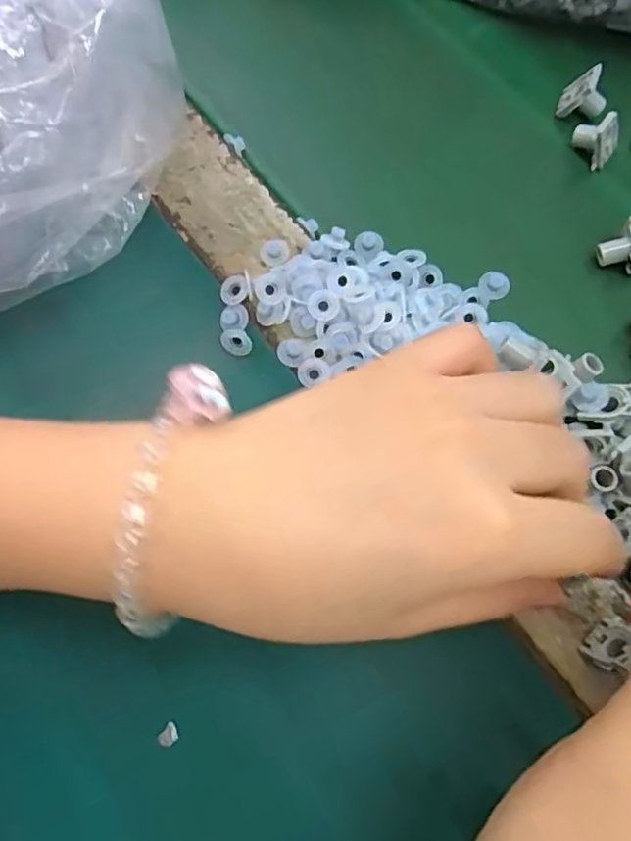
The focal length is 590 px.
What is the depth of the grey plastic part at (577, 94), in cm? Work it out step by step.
Endpoints: (592, 65), (592, 119)
Physical span: about 2.6 cm
Span in the image = 119 - 65 = 54 px
Depth = focal length * physical span / span in the image = 590 * 2.6 / 54 = 28.4 cm
